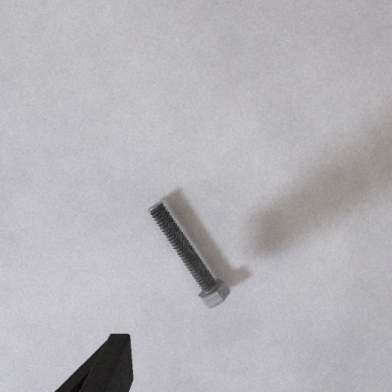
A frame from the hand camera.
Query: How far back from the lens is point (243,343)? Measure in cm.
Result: It's about 15.1 cm away.
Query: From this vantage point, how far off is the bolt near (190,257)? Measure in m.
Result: The camera is 0.138 m from the bolt near (190,257).
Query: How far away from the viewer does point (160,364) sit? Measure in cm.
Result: The depth is 15.7 cm.
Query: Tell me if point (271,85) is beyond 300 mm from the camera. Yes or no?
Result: no
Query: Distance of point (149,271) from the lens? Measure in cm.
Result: Around 14.8 cm.
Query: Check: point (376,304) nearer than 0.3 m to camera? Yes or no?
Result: yes
